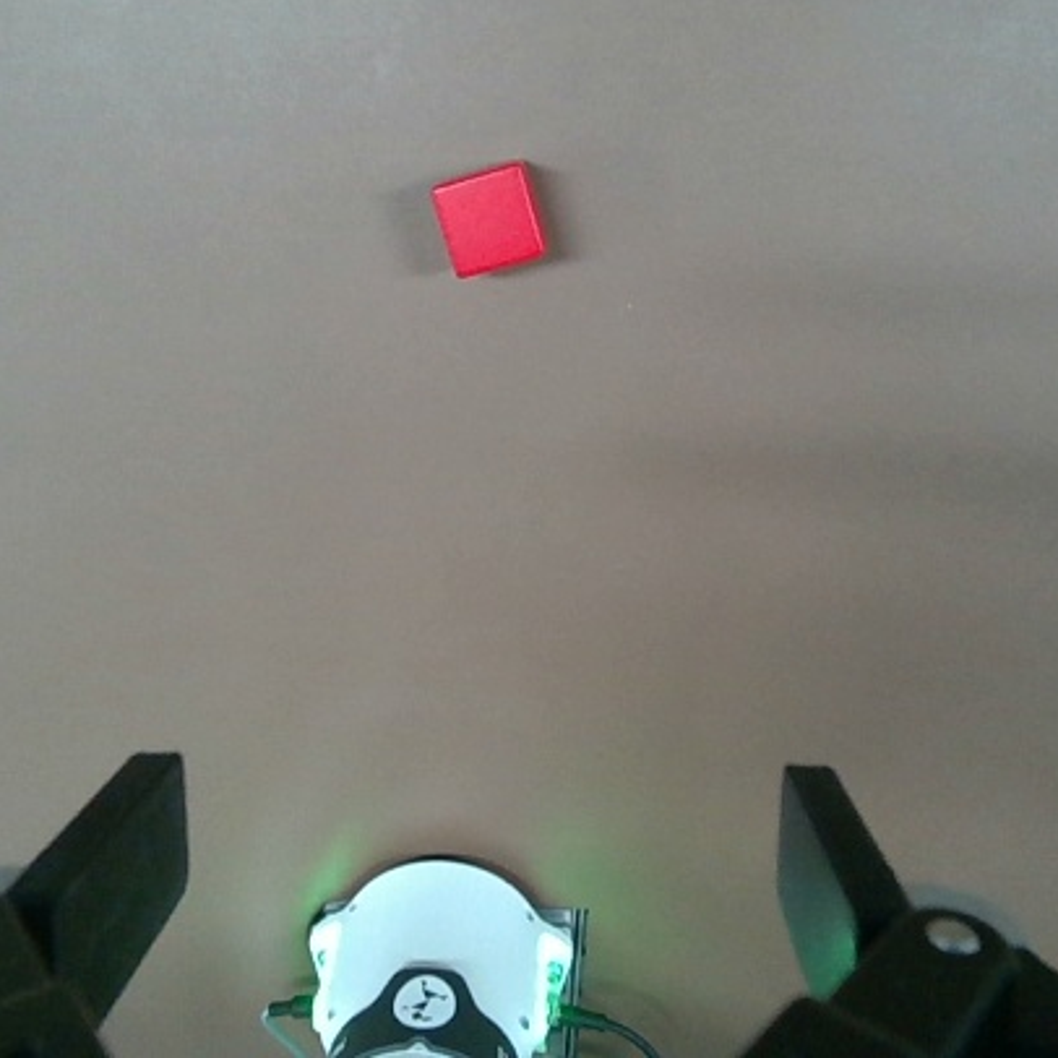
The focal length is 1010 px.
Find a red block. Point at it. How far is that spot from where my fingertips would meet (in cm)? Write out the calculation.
Where the fingertips would meet: pixel (483, 825), depth ≈ 16.4 cm
Red block: pixel (491, 222), depth ≈ 52.9 cm
Forward = object depth − fingertip depth = 52.9 − 16.4 = 36.5 cm
Right of the fingertips ≈ -1.9 cm
Down from the fingertips ≈ -17.8 cm
Total distance = √(forward² + right² + down²) = √(36.5² + (-1.9)² + (-17.8)²) = 40.7 cm
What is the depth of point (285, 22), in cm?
54.6
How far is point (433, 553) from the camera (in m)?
0.642
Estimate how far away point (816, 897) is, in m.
0.129
